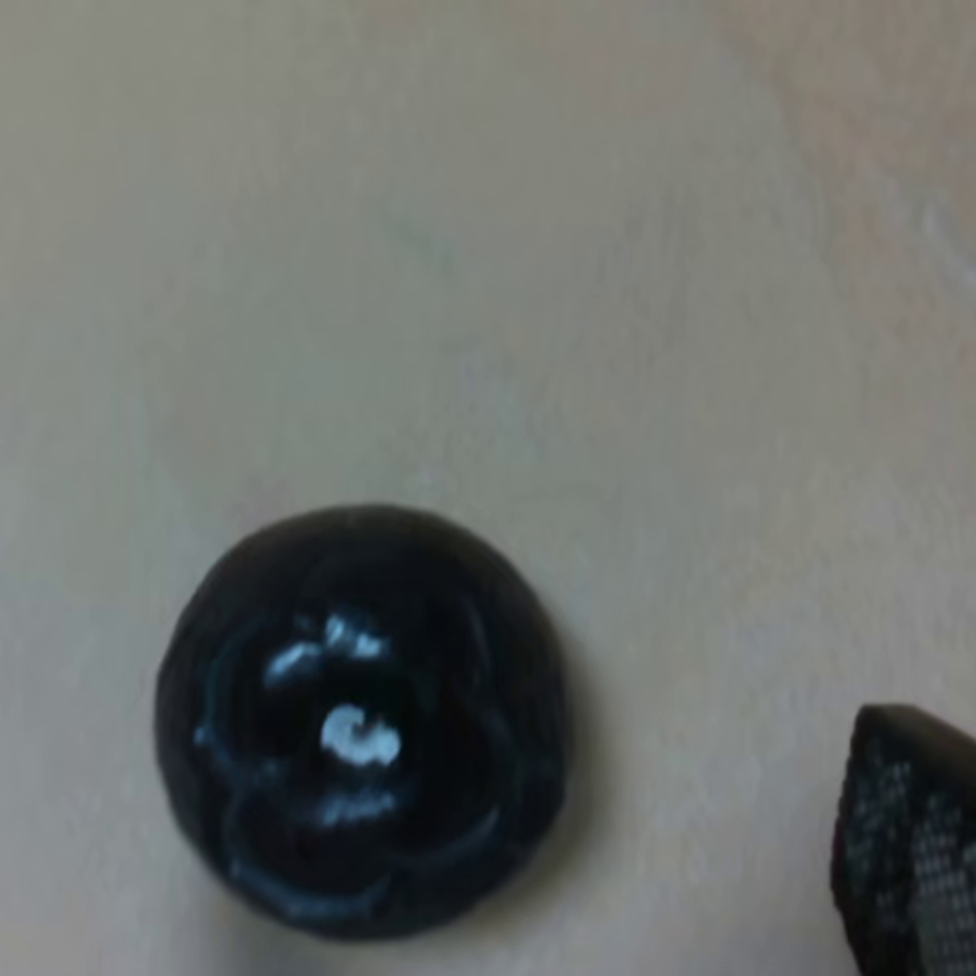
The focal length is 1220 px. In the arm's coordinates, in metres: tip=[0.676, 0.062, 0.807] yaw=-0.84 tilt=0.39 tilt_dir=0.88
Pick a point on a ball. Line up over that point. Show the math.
Ball: at (364, 720)
Going straight down, the gripper lands at: (378, 741)
Error right in the picture ≈ -0.002 m
Error up in the picture ≈ 0.003 m
Picture right, in the arm's axes = (cos(yaw), sin(yaw)) = (cos(-0.84), sin(-0.84)) = (0.667, -0.745)
Picture up, in the arm's axes = (-sin(yaw), cos(yaw)) = (0.745, 0.667)
Move = error right · picture right + error up · picture up = -0.002 · (0.667, -0.745) + 0.003 · (0.745, 0.667) = (0.001, 0.003) m
Target = tip + move = (0.676, 0.062) + (0.001, 0.003) = (0.677, 0.065) m
Length of the move = √(0.001² + 0.003²) = 0.003 m
Lined up already (within 0.02 m)? 0.003 < 0.02, so yes
